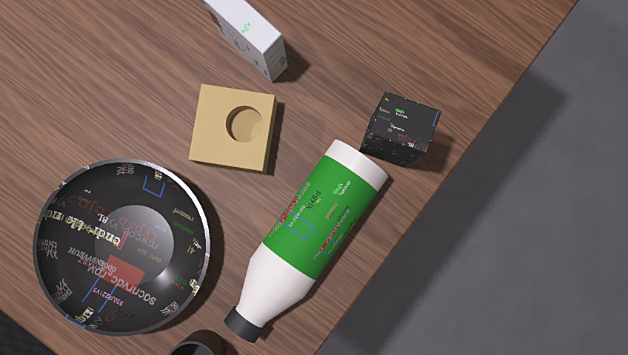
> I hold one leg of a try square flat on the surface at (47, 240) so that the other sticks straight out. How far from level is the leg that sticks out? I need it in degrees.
25°
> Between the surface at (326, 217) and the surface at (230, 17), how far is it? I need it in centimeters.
16.0 centimeters
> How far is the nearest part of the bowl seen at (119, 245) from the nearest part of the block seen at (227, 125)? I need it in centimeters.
1.6 centimeters
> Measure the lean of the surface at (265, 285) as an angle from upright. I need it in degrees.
66°
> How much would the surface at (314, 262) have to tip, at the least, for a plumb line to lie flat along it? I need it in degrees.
50°
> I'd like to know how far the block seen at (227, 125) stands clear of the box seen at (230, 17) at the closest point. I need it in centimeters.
1.6 centimeters
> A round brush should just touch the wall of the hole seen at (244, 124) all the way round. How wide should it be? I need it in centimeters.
3.0 centimeters
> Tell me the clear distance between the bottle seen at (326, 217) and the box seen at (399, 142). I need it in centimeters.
0.7 centimeters
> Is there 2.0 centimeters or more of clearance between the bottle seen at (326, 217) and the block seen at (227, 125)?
yes
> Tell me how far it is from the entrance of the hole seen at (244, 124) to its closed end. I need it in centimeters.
1.5 centimeters
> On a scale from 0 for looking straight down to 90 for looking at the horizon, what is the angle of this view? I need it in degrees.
4°
